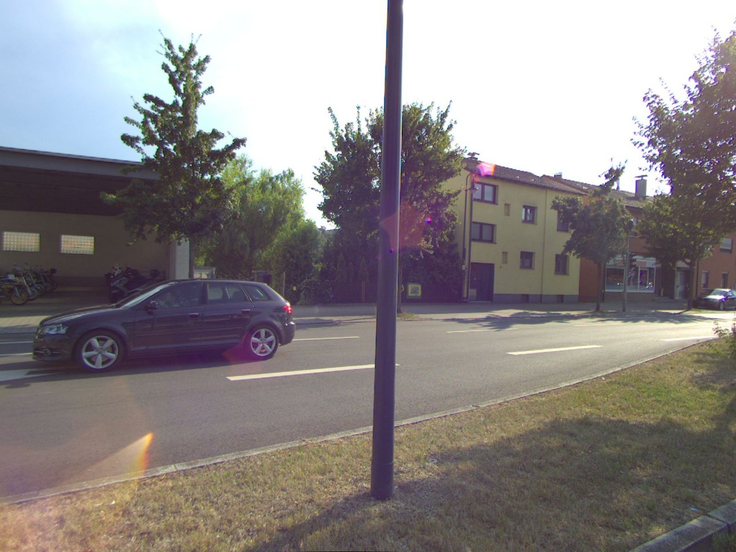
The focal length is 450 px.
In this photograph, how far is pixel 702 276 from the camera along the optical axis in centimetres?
4144

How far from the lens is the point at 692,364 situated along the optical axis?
7719 mm

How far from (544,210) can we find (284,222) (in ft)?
54.2

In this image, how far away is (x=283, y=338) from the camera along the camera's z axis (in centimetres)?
828

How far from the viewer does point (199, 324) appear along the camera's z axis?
7.43 meters

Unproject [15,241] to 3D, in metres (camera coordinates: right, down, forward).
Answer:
(-23.94, -2.27, 29.78)

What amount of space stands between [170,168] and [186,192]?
87 cm

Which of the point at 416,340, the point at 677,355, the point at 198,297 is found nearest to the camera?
the point at 198,297

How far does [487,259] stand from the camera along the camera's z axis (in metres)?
26.8

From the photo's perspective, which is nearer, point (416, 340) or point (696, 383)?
point (696, 383)

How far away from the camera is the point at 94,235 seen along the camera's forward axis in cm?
3188

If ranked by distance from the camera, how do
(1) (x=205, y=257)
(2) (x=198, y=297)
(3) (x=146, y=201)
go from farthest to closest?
(1) (x=205, y=257)
(3) (x=146, y=201)
(2) (x=198, y=297)

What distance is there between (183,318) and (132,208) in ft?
25.0

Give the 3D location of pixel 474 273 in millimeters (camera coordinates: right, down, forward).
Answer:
(6199, -122, 26758)

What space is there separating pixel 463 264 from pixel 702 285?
21.1m

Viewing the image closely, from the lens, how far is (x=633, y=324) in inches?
640

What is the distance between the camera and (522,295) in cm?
2896

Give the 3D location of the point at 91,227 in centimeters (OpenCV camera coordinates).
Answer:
(-1990, -336, 3173)

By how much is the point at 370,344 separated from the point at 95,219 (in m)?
30.0

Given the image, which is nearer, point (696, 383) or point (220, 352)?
point (696, 383)

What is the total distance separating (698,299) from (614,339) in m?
27.3

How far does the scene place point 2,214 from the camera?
29.3 m
